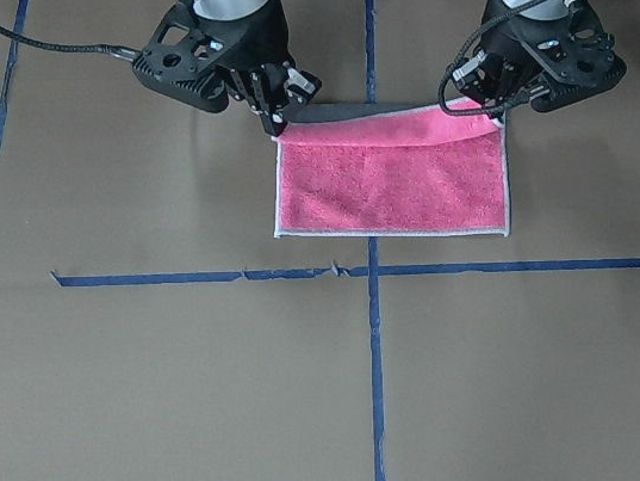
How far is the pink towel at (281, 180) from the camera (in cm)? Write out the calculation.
Actual size ≈ 11.7 cm
Opposite edges: (275, 236), (287, 123)
Size in pixels = √((287 − 275)² + (236 − 123)²) = 114 px
Focal length ≈ 820 px
Distance from the camera = focal length × actual size ÷ size in pixels = 820 × 11.7 ÷ 114 = 84.2 cm
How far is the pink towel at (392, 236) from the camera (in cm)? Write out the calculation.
Actual size ≈ 24.0 cm
Opposite edges: (275, 236), (508, 235)
Size in pixels = √((508 − 275)² + (236 − 235)²) = 233 px
Distance from the camera = focal length × actual size ÷ size in pixels = 820 × 24.0 ÷ 233 = 84.5 cm
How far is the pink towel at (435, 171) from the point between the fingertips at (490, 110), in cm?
8.9
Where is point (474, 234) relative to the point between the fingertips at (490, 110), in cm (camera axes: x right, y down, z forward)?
-1.6, 12.9, -0.2
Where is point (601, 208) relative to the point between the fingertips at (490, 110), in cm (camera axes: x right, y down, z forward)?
12.0, 10.3, 2.2
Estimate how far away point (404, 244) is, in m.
0.843
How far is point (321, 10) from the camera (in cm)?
96.3
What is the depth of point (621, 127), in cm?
91.6
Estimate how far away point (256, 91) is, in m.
0.767
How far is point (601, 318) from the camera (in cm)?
82.3
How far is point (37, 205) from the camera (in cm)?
84.7
